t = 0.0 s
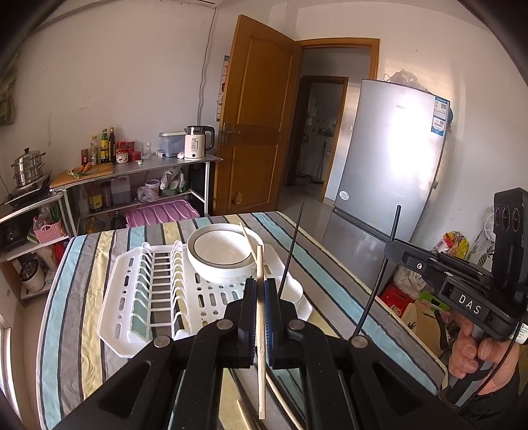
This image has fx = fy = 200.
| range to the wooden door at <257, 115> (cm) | 150.3 |
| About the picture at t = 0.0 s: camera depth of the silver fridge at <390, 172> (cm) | 81.3 |
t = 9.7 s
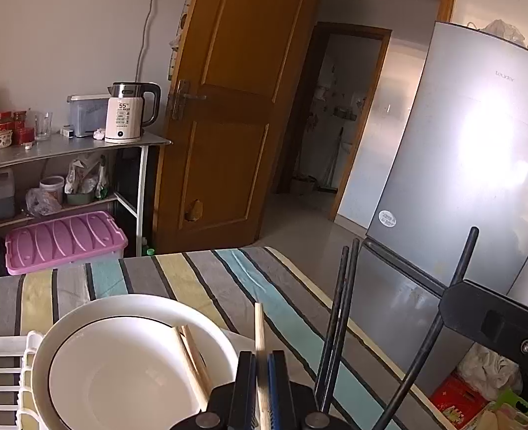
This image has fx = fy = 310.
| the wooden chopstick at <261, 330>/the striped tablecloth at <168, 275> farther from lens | striped tablecloth |
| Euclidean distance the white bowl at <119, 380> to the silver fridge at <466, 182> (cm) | 87.3 |
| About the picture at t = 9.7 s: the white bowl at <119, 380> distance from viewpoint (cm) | 18.9 |
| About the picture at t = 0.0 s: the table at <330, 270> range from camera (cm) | 50.1 |
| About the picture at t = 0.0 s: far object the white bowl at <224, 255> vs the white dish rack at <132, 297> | white bowl |
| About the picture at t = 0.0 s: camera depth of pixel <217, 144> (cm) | 143.2 |
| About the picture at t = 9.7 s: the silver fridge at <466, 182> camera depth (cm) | 70.6 |
